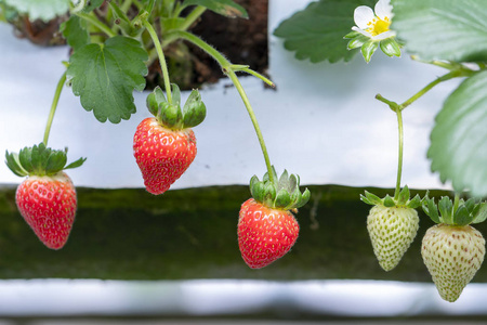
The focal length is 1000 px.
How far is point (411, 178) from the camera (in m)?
0.564
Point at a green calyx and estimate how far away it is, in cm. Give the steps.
Position in the image: (39, 161)
Opposite edges: (5, 161), (86, 159)
Size in the image = sqrt((86 - 5)^2 + (161 - 159)^2) = 81 px
Real size ≈ 4.0 cm
Distance = focal length * real size / size in the image = 1000 * 4.0 / 81 = 49.4 cm
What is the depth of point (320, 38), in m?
0.569
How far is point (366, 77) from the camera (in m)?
0.581
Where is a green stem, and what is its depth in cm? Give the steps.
Position in the image: (236, 83)
Opposite edges: (182, 30), (276, 180)
Size in the image = sqrt((276 - 182)^2 + (180 - 30)^2) = 177 px
Real size ≈ 9.0 cm
Distance = focal length * real size / size in the image = 1000 * 9.0 / 177 = 50.8 cm
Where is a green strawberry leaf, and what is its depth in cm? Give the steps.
Position in the image: (108, 77)
Opposite edges: (96, 118), (120, 36)
Size in the image = sqrt((120 - 96)^2 + (118 - 36)^2) = 85 px
Real size ≈ 4.3 cm
Distance = focal length * real size / size in the image = 1000 * 4.3 / 85 = 50.6 cm
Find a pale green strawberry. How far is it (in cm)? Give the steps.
Position in the image: (392, 225)
Opposite edges: (387, 270), (405, 186)
Size in the image = sqrt((405 - 387)^2 + (270 - 186)^2) = 86 px
Real size ≈ 4.2 cm
Distance = focal length * real size / size in the image = 1000 * 4.2 / 86 = 48.8 cm
